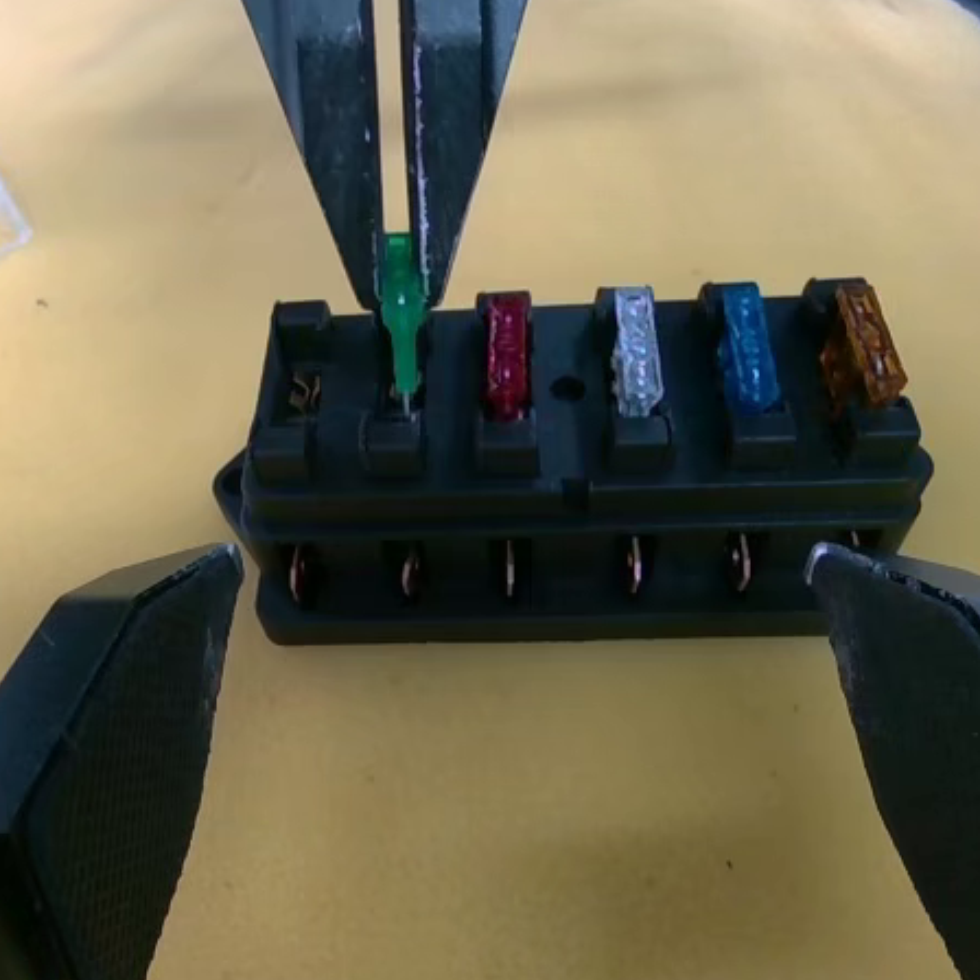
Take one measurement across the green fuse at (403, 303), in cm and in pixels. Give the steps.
Physical span ≈ 2.4 cm
Edges: (403, 232), (403, 405)
Span in pixels = 405 − 232 = 173 px
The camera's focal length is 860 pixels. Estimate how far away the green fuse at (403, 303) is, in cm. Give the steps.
Depth = focal length × physical span / span in pixels = 860 × 2.4 / 173 = 11.9 cm
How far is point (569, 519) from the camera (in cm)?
12.1
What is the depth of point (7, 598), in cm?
14.9
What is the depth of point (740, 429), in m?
0.116
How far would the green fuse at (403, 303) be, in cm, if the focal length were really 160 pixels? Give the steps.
Depth = focal length × physical span / span in pixels = 160 × 2.4 / 173 = 2.2 cm
